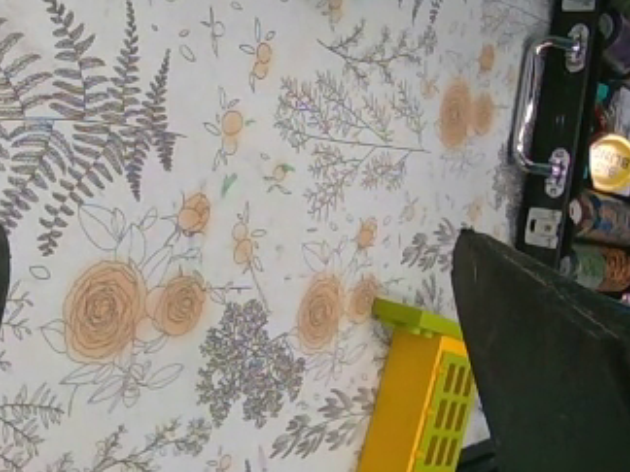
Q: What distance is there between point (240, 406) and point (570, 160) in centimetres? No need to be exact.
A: About 34 cm.
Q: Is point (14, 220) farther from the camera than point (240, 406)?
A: Nope.
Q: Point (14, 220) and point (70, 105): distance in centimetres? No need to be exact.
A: About 4 cm.
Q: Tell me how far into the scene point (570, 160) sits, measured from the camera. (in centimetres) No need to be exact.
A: About 58 cm.
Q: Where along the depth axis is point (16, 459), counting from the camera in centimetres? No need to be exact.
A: About 27 cm.
